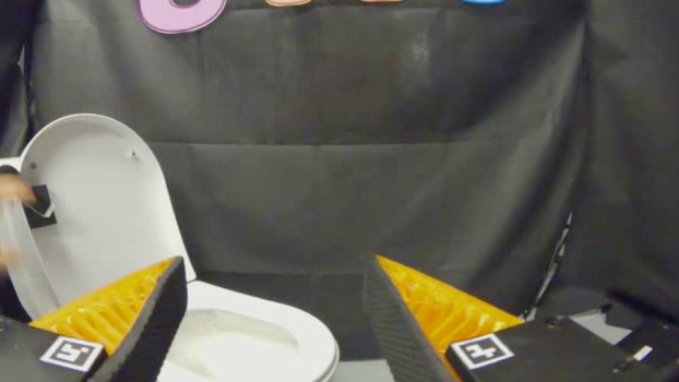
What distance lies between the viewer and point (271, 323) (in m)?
0.558

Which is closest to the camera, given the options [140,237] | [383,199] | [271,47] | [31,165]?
[31,165]

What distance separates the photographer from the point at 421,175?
836mm

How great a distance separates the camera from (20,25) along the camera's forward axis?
0.562 metres

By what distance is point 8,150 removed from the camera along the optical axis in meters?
0.623

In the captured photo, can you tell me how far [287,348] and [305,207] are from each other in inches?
15.46

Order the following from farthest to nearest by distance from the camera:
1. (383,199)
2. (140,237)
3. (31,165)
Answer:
(383,199)
(140,237)
(31,165)

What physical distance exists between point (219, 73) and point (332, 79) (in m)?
0.268

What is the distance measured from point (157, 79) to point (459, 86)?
73.4 cm

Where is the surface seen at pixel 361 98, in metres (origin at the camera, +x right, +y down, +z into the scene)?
(0.054, -0.234, 0.779)

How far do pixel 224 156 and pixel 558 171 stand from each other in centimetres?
85.4

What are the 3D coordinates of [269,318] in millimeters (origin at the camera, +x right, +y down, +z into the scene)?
(-108, 251, 564)

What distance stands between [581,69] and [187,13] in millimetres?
1030

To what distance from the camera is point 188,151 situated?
2.648 ft

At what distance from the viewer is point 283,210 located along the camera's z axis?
2.778 ft

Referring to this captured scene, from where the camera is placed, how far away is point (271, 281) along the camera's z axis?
895 millimetres

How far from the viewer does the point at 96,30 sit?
2.288 ft

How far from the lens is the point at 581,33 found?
27.75 inches

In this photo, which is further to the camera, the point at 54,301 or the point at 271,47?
the point at 271,47

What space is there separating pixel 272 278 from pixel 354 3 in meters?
0.792

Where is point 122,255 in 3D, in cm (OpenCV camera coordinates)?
(-40.6, 16.5, 59.4)

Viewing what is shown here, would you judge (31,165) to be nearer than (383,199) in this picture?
Yes

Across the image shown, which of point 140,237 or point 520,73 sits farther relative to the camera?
point 520,73
